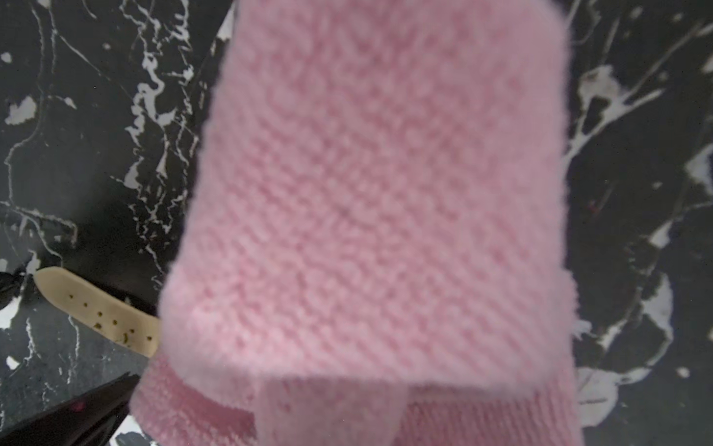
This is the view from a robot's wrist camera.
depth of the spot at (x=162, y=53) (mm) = 99
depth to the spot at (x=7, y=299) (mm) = 107
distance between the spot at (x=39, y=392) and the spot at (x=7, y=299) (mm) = 43
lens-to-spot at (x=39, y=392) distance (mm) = 123
